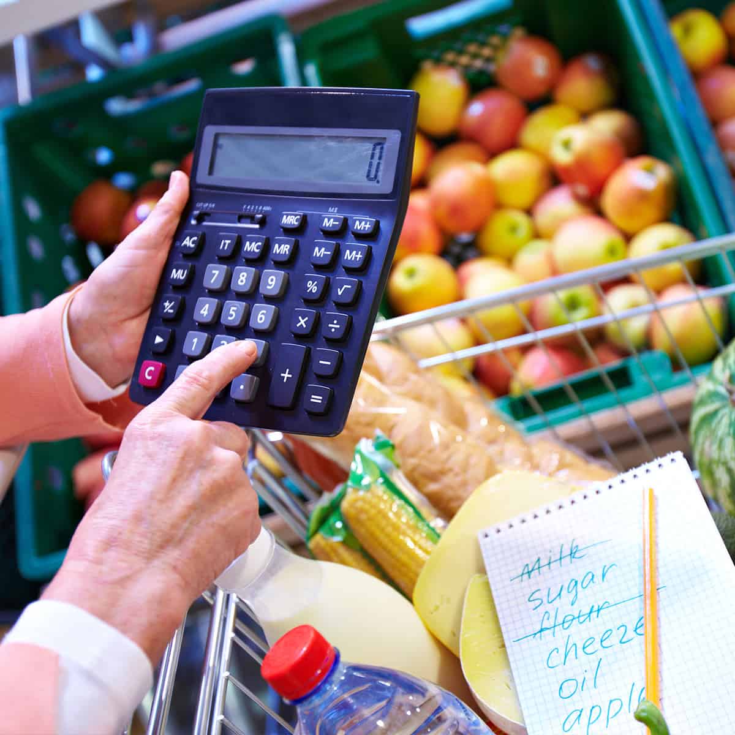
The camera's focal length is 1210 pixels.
Q: need width of the corn cob seen at (390, 533)
[cm]
A: 4.4 cm
Q: width of the yellow pencil? [cm]
A: 0.8 cm
Q: check: width of the apple seen at (688, 324) < 16 cm? Answer yes or no.
A: yes
Q: What's the depth to the yellow cheese seen at (466, 547)? [cm]
A: 79.6 cm
